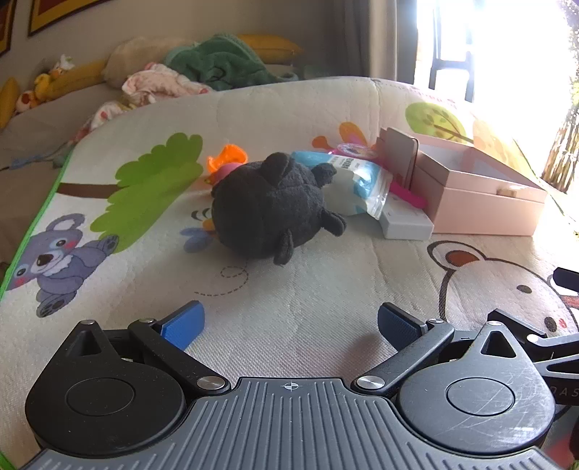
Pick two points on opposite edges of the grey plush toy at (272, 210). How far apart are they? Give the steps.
Actual size ≈ 8.0 cm
Endpoints: (216, 232), (322, 192)
Size in the image = √((322 − 216)² + (232 − 192)²) = 113 px
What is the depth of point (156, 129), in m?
0.41
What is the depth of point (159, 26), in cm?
87.6
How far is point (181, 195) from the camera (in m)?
0.30
